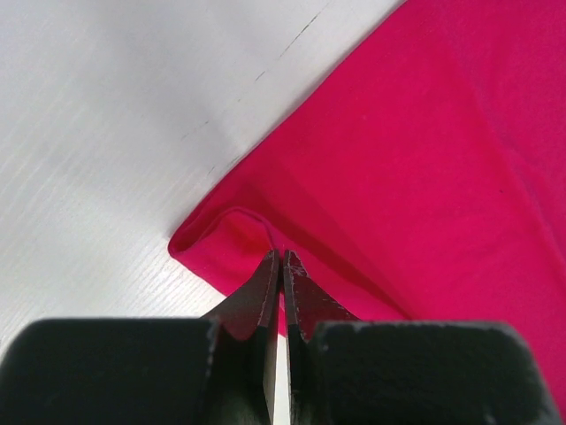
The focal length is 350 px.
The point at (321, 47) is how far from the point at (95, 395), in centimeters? 18.6
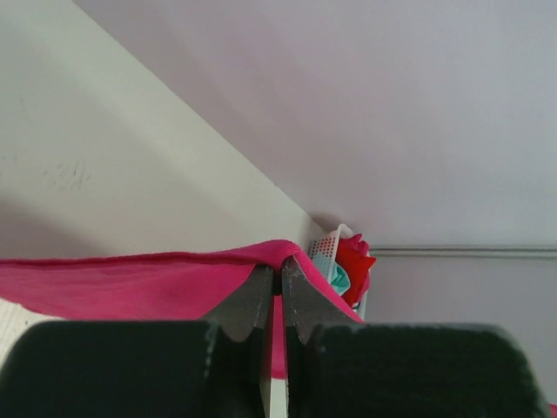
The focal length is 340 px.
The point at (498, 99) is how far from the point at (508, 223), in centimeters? 42.6
